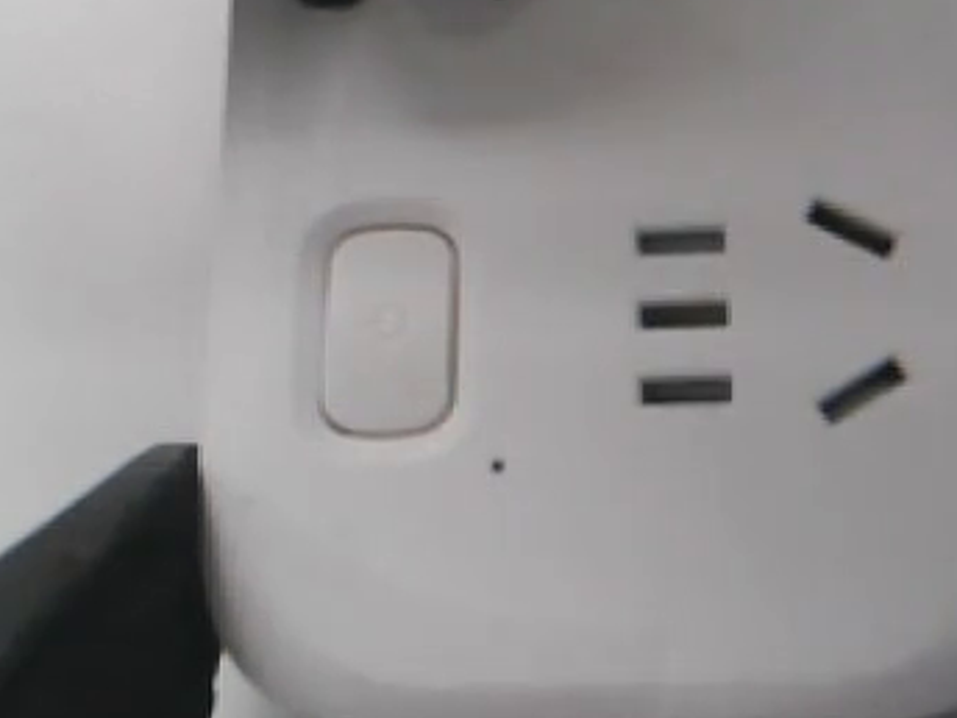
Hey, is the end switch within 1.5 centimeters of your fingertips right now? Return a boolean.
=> false
